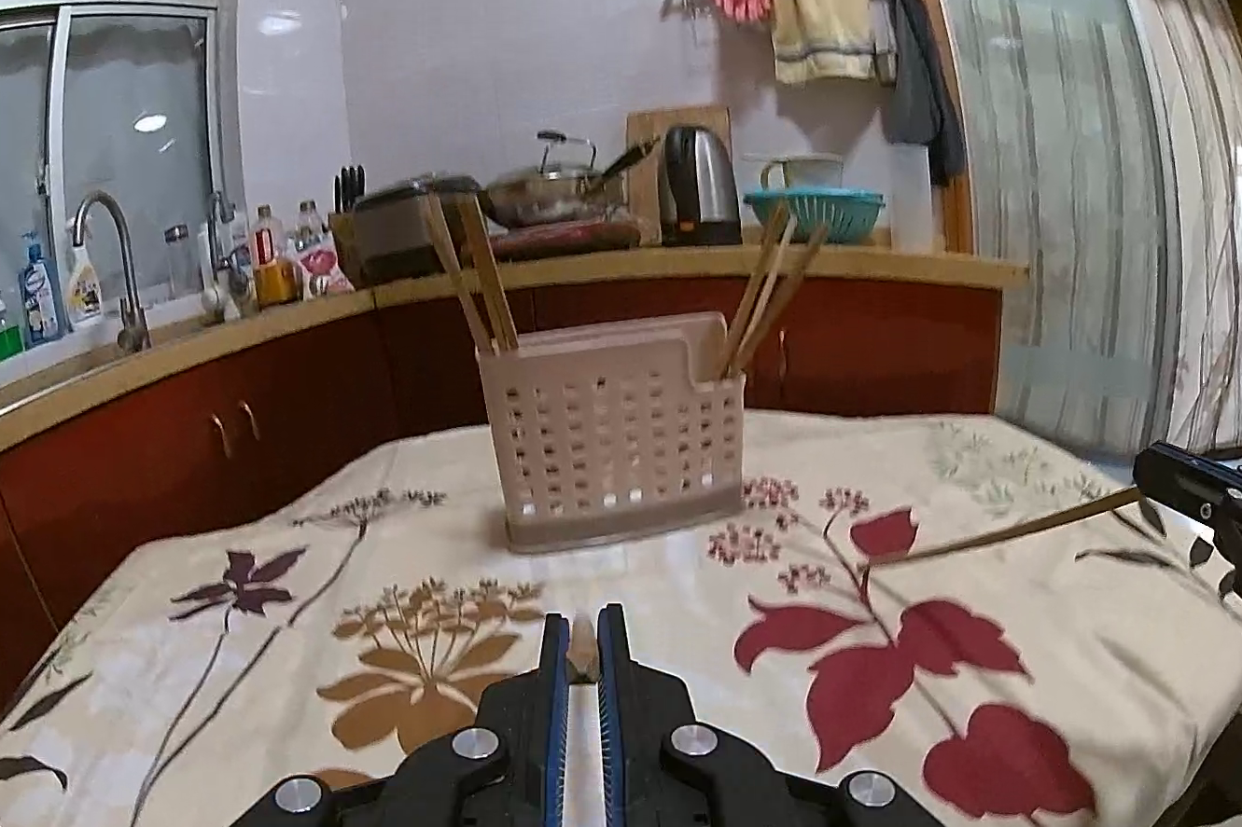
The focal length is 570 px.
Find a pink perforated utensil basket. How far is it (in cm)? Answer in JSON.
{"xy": [614, 444], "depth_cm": 39.3}
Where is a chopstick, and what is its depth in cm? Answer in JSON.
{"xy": [469, 212], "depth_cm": 29.7}
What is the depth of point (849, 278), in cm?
70.6
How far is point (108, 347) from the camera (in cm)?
94.2
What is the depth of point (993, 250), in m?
1.18
